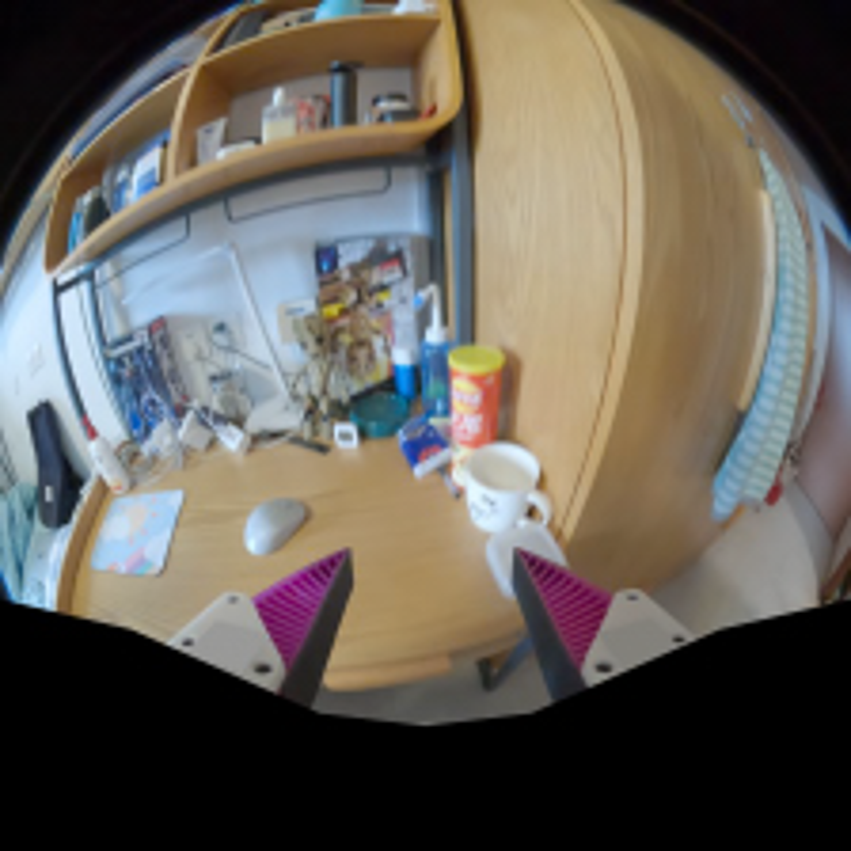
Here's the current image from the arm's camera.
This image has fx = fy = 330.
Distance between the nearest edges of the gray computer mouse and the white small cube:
6.7 in
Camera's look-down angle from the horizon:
35 deg
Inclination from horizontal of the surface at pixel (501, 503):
87 deg
